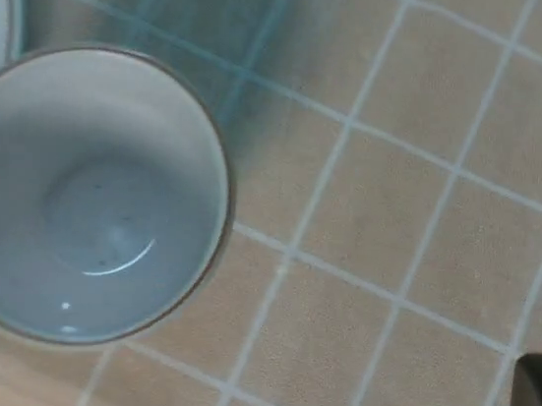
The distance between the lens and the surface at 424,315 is 289 mm.
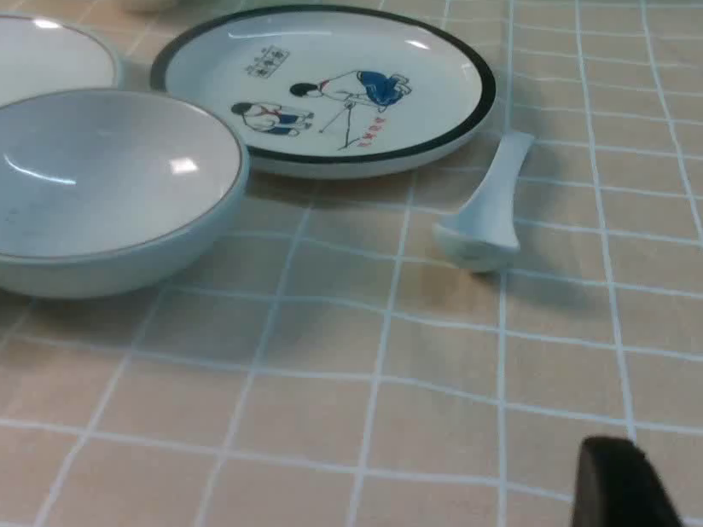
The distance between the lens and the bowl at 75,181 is 372 mm.
